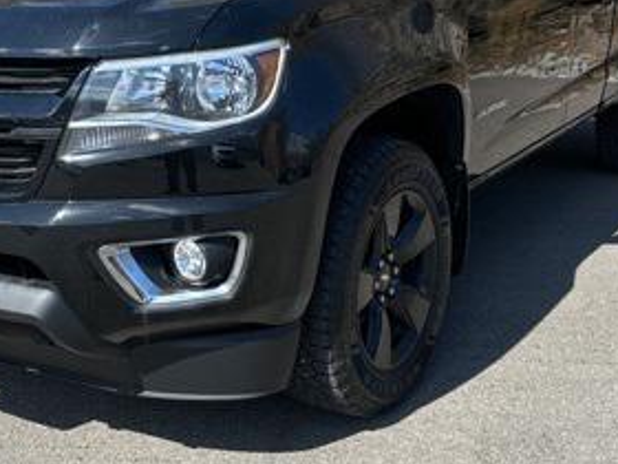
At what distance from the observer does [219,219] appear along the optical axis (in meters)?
2.46

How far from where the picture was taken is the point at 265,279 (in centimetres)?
256

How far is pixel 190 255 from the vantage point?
8.19 ft

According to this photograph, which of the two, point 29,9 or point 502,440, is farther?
point 502,440

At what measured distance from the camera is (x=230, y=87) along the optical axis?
2474 millimetres

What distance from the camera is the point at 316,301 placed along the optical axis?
9.22ft

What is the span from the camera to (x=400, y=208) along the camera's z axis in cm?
311

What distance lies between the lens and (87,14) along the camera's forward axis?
2473 mm

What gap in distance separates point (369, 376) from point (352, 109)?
81 cm

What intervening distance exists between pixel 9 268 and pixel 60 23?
0.63 m

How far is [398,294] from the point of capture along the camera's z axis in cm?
318

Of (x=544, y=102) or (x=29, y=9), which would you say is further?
(x=544, y=102)

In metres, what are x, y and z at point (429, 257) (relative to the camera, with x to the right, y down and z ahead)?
(0.38, 0.08, 3.30)

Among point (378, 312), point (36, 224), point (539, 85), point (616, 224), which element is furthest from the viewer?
point (616, 224)

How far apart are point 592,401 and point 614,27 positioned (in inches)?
90.8

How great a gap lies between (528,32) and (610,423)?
1524 millimetres

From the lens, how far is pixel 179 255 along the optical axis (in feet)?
8.19

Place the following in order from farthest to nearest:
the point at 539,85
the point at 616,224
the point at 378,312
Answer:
the point at 616,224, the point at 539,85, the point at 378,312

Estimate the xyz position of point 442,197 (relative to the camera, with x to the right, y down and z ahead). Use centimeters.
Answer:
(42, -11, 328)

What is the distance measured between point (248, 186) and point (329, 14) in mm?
569

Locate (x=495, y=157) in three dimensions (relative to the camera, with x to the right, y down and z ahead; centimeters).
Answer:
(70, -28, 390)

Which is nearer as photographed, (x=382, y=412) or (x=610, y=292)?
(x=382, y=412)

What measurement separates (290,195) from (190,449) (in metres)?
0.92
